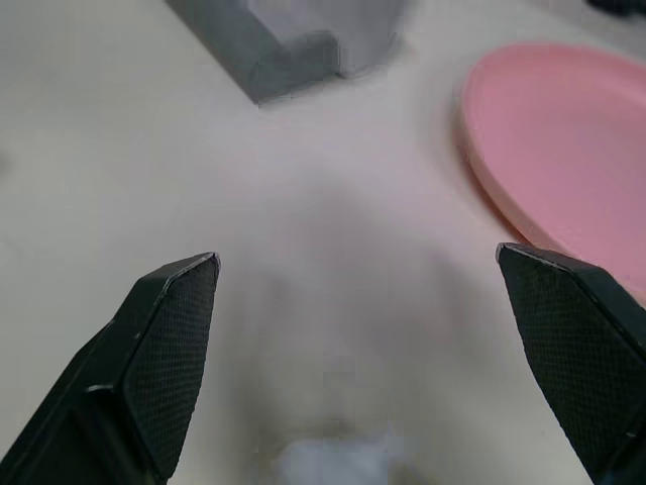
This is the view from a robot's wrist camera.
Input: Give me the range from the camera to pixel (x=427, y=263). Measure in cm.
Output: 17.1 centimeters.
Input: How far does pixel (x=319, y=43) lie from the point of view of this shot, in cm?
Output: 21.7 centimeters.
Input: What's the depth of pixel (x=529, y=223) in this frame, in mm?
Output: 180 millimeters.
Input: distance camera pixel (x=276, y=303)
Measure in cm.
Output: 15.0 centimeters.
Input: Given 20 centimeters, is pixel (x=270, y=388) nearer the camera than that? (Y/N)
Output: Y.
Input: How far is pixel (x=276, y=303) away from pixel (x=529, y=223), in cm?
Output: 12.1 centimeters.
